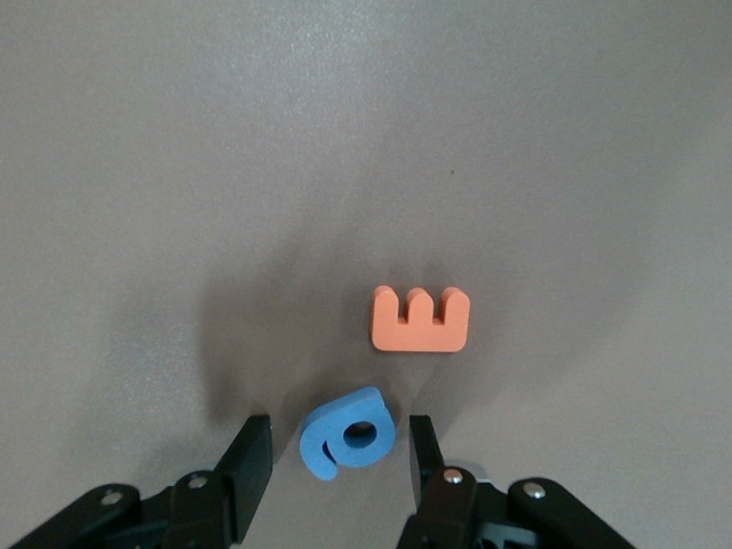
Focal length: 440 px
The vector from the blue letter at x=349, y=432 to the orange letter at x=420, y=318 has a length of 5.0 centimeters.
Along the camera's viewing axis, the blue letter at x=349, y=432 is 15.8 centimeters out.
Judging by eye, the orange letter at x=420, y=318 is 14.5 centimeters from the camera.
The real-world distance between the surface at x=607, y=384 and the surface at x=653, y=260 is approximately 4.9 centimeters.
The nearer to the camera, of the surface at x=607, y=384 and the surface at x=118, y=167, is the surface at x=118, y=167.
